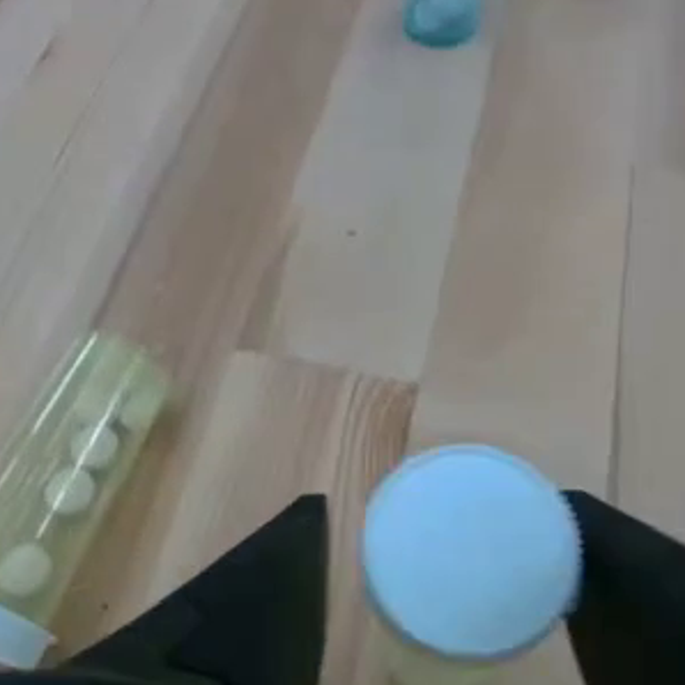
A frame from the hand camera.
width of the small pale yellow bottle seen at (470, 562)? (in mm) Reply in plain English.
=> Around 26mm across.
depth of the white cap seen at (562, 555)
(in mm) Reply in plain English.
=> Looks like 86mm.
